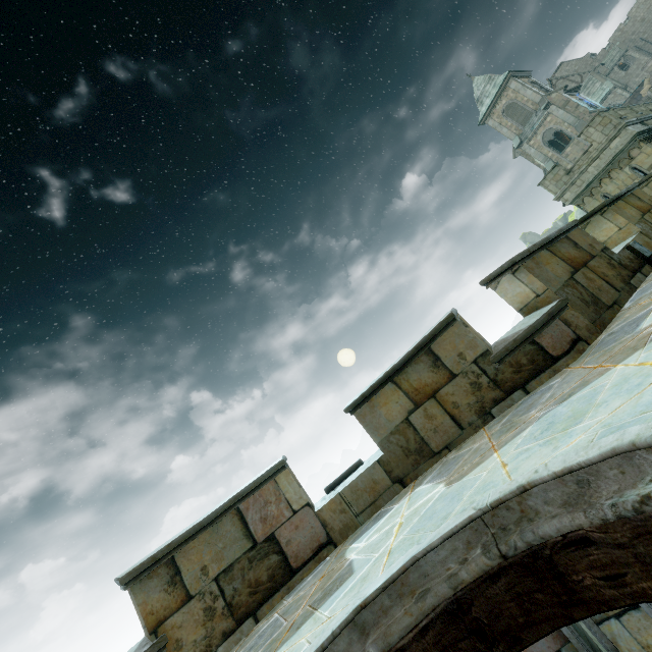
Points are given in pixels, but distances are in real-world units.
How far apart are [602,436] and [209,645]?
4.77m

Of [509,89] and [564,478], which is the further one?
[509,89]

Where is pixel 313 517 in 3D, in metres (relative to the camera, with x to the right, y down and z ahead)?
(-0.19, 2.80, 4.78)

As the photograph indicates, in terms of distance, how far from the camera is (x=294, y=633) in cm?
279

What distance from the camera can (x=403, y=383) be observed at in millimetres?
5000

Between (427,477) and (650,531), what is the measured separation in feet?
9.89

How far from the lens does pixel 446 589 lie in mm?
2006

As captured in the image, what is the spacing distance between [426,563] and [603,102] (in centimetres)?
7608

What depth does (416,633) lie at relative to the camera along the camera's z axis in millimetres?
2021

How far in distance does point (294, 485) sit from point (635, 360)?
434cm

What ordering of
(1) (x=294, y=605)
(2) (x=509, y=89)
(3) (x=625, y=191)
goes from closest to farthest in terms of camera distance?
(1) (x=294, y=605) → (3) (x=625, y=191) → (2) (x=509, y=89)

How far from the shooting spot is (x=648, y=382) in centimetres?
205

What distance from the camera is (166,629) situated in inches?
151

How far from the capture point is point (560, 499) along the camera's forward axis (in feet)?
5.88

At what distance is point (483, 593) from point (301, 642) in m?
1.50

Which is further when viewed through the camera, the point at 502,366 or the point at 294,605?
the point at 502,366

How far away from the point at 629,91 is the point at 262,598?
76746 mm

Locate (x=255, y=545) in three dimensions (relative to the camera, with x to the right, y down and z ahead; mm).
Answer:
(-984, 3052, 4531)

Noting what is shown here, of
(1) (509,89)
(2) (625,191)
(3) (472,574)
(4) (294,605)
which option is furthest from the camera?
(1) (509,89)

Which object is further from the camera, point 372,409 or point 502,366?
point 372,409

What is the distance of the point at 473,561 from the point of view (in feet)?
6.53

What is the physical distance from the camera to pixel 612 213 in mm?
6656

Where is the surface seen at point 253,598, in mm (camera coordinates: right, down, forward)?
(-950, 3553, 4250)
